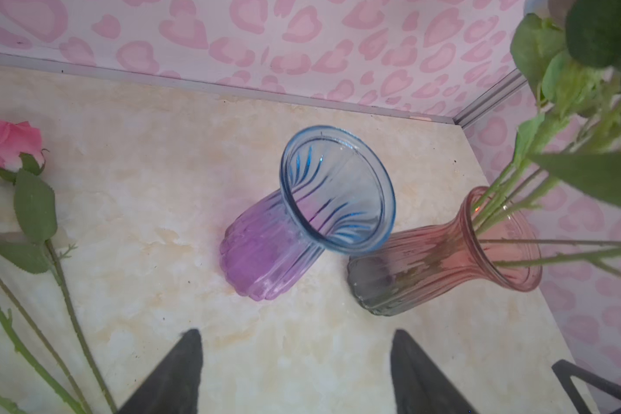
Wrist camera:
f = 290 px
<question>sideways move needed to align with the loose blooms @ (7, 142)? Tell me briefly.</question>
<answer>Should be 11.5 inches to the left.</answer>
